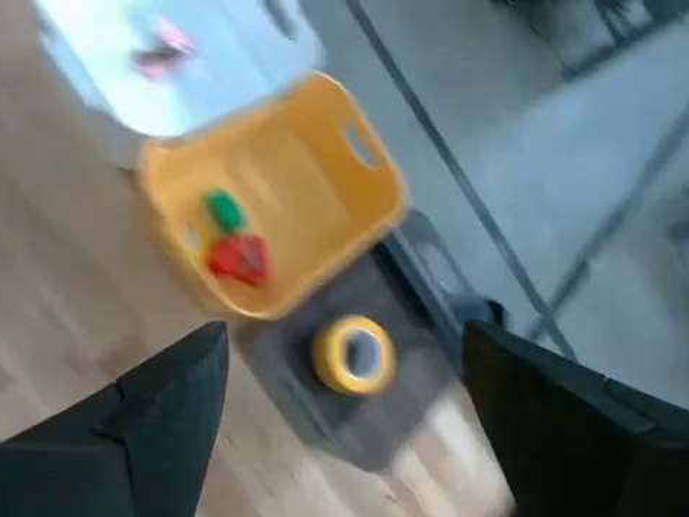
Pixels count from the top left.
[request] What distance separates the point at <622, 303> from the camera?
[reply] About 2.461 meters from the camera.
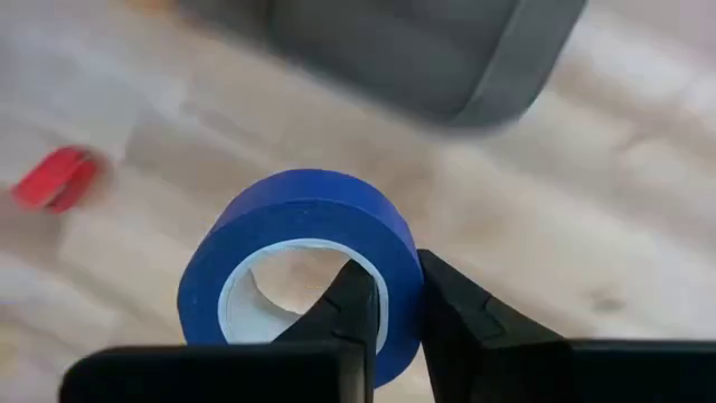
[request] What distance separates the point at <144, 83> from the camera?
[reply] About 0.210 meters from the camera.
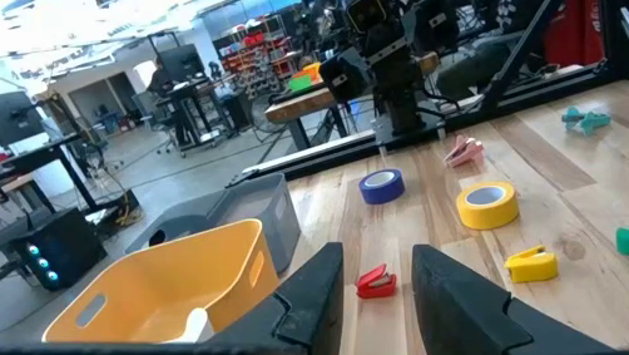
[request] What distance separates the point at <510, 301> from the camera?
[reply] About 0.068 meters from the camera.
